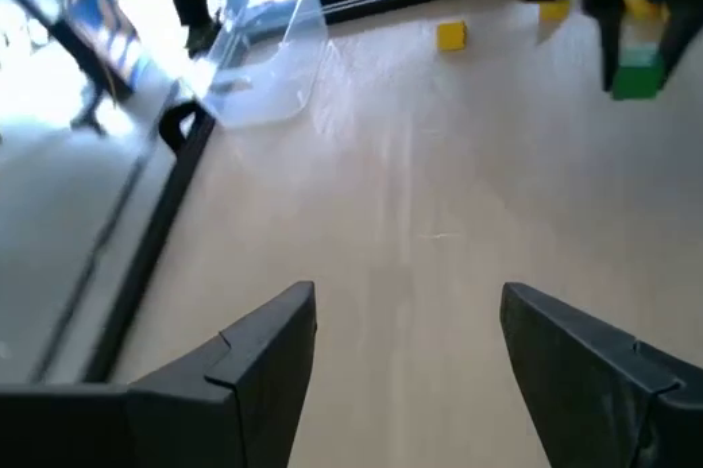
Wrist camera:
The camera sees the small yellow cube seen at (451,30) at a depth of 484mm.
From the look of it, the green block is 335mm from the camera.
The small yellow cube seen at (451,30) and the green block seen at (637,84) are 216mm apart.
For the green block, the width is 35mm.
